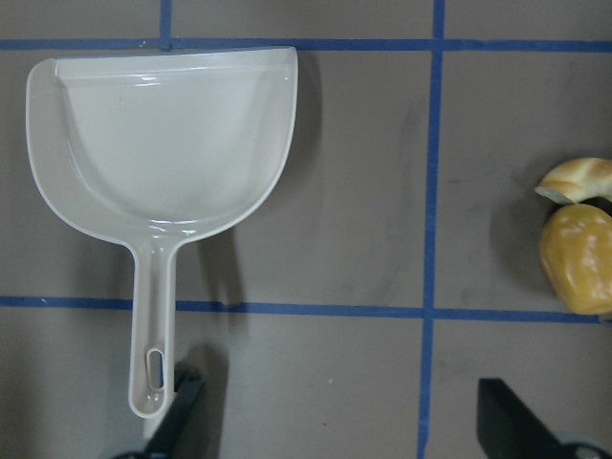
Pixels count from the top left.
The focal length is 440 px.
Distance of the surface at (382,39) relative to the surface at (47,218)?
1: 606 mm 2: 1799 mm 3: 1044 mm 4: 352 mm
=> 4
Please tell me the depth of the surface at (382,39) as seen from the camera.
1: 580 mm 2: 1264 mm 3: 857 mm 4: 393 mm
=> 4
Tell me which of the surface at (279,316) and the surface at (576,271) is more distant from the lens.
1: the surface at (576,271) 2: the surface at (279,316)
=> 2
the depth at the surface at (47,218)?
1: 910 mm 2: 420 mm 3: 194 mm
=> 2
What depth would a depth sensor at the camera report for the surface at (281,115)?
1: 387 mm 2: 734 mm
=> 1
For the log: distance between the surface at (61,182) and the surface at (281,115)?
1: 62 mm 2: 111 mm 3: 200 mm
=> 3
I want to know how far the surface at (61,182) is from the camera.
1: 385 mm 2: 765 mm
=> 1
